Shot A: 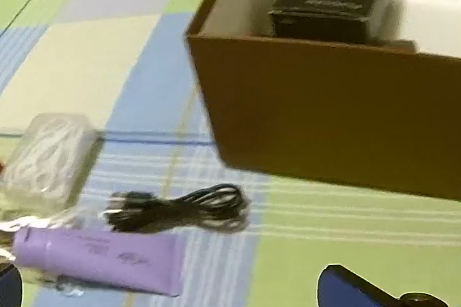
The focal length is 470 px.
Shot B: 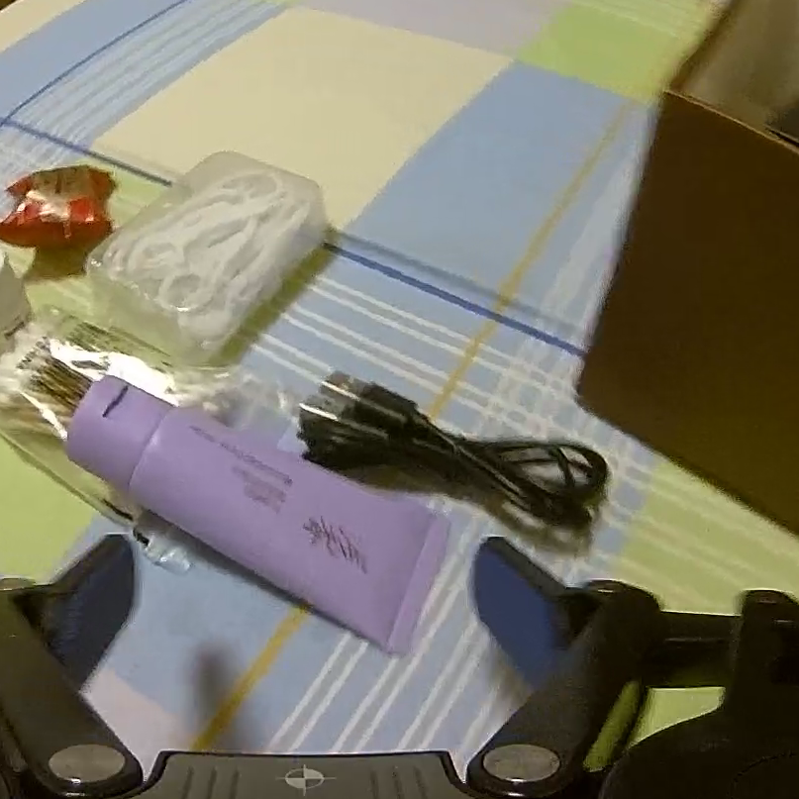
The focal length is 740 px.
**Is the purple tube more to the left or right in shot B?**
left

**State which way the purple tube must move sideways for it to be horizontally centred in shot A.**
right

